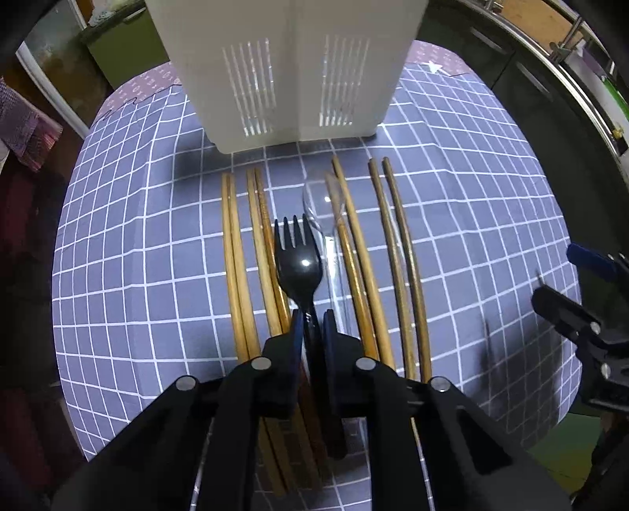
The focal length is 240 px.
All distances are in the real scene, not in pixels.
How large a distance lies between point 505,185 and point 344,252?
189 mm

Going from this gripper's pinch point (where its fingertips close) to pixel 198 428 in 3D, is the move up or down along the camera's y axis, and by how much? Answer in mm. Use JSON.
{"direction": "down", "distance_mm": 19}

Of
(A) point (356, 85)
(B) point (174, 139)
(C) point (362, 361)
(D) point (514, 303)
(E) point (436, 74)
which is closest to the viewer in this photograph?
(C) point (362, 361)

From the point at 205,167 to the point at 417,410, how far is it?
0.668 ft

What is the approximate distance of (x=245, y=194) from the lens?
0.165 meters

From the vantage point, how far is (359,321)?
0.144m

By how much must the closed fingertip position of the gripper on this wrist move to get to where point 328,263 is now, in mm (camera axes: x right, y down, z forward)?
(11, -31, 23)

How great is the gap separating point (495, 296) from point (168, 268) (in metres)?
0.249

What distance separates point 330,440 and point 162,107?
13.62 inches

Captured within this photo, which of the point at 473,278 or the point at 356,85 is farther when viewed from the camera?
the point at 473,278

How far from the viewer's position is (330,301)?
0.485ft

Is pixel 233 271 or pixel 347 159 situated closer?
pixel 233 271

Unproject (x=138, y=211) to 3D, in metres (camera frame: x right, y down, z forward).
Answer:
(-0.144, -0.039, 0.161)

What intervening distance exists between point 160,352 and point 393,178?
0.694ft

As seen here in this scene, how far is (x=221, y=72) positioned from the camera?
0.097 metres

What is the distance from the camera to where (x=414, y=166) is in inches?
6.87

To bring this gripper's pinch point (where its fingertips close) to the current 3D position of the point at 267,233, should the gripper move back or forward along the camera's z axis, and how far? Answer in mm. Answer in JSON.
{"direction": "forward", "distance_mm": 25}

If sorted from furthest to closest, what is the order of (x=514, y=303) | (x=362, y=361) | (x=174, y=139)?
(x=174, y=139)
(x=514, y=303)
(x=362, y=361)

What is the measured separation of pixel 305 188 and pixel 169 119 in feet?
0.561

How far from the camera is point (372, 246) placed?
0.157 meters

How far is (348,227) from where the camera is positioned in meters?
0.161

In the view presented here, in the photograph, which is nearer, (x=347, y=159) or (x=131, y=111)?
(x=347, y=159)

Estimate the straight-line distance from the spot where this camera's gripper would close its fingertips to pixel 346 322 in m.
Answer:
0.026

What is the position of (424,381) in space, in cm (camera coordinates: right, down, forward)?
(7.5, 8.3, 13.4)

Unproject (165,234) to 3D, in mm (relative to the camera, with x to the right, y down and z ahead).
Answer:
(-109, -18, 156)

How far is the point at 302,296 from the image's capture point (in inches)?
5.60

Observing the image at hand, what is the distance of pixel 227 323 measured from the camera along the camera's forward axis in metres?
0.143
